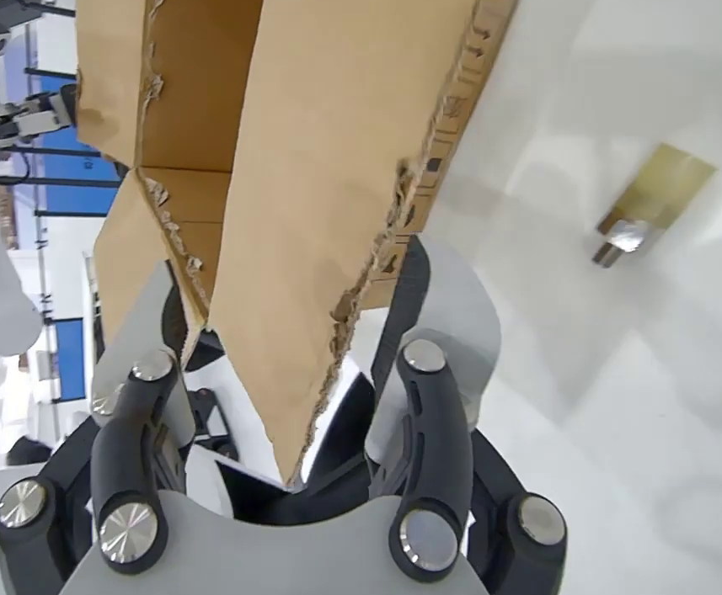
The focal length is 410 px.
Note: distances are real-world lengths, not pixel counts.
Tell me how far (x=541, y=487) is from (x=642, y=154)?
0.192 metres

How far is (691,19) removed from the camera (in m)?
0.178

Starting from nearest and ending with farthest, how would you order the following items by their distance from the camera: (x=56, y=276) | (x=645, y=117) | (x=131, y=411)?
(x=131, y=411), (x=645, y=117), (x=56, y=276)

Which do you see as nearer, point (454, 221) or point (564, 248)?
point (564, 248)

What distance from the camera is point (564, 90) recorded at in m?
0.226

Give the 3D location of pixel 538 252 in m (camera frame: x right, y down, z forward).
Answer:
(0.100, -0.025, 0.249)

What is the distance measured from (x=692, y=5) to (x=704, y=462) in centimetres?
20.1

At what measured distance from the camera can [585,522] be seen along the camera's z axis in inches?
9.55

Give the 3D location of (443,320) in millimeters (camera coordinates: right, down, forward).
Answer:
(16, 6, 92)

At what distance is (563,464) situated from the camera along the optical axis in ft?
0.821

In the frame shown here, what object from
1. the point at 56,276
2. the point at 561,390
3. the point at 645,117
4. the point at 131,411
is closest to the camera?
the point at 131,411

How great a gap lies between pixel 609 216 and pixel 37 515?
9.20 inches

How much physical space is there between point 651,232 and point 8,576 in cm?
24.7

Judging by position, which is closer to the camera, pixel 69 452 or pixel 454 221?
pixel 69 452

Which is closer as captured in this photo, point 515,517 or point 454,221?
point 515,517

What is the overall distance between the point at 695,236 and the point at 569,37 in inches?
4.77

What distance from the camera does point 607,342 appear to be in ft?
0.740

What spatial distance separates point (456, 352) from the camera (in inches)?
3.53

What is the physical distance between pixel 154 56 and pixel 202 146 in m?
0.104

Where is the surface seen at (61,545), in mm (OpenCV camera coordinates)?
(-51, 43, 62)

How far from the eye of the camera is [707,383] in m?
0.193

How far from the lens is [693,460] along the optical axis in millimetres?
199

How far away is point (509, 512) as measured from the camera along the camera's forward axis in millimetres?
77
